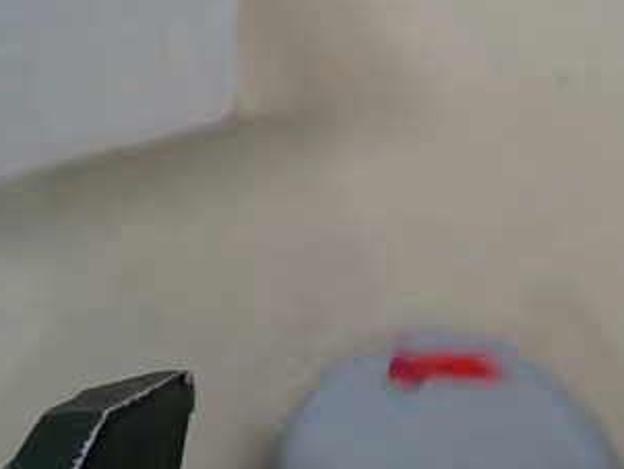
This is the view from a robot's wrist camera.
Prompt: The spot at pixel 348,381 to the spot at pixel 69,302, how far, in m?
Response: 0.051 meters.

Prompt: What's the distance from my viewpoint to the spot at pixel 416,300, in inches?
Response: 5.5 inches.

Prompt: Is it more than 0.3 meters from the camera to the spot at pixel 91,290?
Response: Nope.

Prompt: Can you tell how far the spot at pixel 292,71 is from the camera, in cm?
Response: 18.2 centimeters.

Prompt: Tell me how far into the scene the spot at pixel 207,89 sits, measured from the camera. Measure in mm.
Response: 173 millimeters.

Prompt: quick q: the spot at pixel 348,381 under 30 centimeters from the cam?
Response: Yep.

